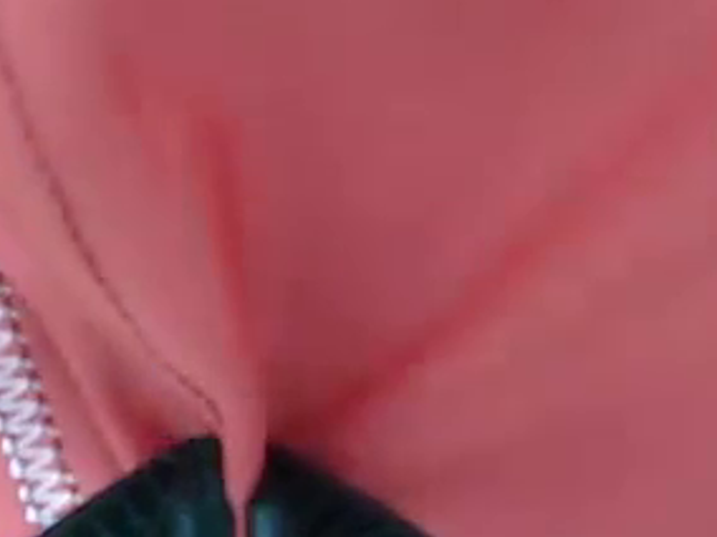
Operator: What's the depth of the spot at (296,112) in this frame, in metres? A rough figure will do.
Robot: 0.11 metres.
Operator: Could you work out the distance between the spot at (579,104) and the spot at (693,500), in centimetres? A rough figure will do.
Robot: 4 centimetres.
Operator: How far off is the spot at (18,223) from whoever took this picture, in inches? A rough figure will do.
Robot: 4 inches.
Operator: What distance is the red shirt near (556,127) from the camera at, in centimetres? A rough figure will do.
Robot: 11 centimetres.
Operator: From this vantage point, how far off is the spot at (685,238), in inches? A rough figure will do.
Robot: 4 inches.
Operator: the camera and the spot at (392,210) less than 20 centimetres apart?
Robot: Yep.
